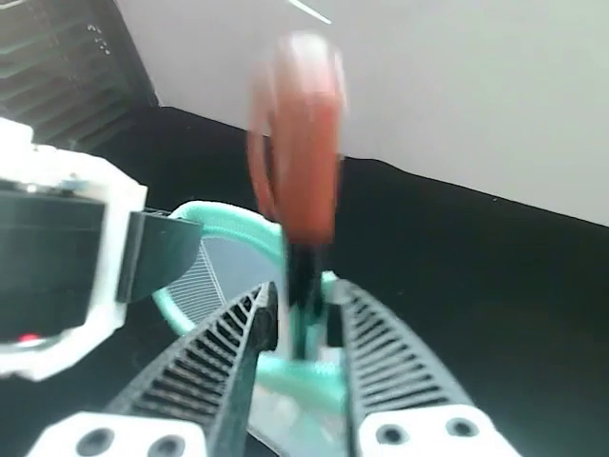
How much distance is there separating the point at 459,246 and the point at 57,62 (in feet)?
1.552

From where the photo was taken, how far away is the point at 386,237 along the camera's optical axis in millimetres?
428

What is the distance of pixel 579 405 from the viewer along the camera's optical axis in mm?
312

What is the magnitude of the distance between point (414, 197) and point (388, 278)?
3.31 inches

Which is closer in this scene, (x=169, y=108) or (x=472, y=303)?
(x=472, y=303)

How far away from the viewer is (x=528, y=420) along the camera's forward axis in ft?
1.021

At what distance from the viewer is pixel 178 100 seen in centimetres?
51.4

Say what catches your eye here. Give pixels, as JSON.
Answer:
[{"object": "pen", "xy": [303, 162]}]

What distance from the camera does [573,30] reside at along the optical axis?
0.826 feet

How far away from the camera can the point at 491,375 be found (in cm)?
33.8

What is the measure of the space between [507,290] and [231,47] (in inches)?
13.19

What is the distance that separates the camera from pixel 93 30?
0.478 metres

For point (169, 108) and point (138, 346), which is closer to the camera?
point (138, 346)

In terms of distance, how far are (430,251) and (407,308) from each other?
0.065 meters

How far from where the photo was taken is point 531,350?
34.7 cm

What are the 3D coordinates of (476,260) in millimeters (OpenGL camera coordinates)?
(165, -36, -407)

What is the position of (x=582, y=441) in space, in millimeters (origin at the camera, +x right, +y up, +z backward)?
(195, -151, -295)

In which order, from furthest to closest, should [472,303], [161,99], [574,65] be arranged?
[161,99]
[472,303]
[574,65]
